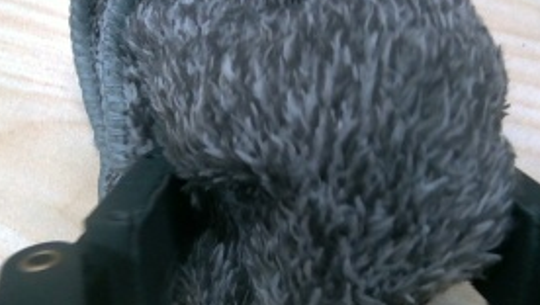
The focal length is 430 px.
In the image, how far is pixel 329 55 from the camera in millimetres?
67

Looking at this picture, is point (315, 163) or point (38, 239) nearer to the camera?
point (315, 163)

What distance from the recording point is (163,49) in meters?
0.08

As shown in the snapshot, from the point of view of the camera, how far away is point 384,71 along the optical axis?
65 millimetres

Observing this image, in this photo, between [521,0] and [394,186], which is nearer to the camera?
[394,186]

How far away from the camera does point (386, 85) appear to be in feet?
0.21

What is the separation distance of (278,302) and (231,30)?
47 millimetres

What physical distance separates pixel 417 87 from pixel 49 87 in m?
0.12

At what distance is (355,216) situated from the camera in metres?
0.07

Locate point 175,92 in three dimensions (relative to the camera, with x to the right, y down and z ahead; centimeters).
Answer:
(-1.7, -1.0, 7.5)

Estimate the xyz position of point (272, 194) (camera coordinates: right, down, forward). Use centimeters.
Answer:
(0.1, 0.7, 6.9)

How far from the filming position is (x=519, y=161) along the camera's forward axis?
13.0 cm

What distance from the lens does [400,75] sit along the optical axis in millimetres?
66

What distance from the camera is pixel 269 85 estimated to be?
0.07 metres

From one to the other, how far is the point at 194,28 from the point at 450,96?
0.05 metres

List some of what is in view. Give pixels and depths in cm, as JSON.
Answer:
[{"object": "bunched grey cloth", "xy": [315, 124], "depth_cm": 6.5}]

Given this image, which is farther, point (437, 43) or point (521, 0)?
point (521, 0)
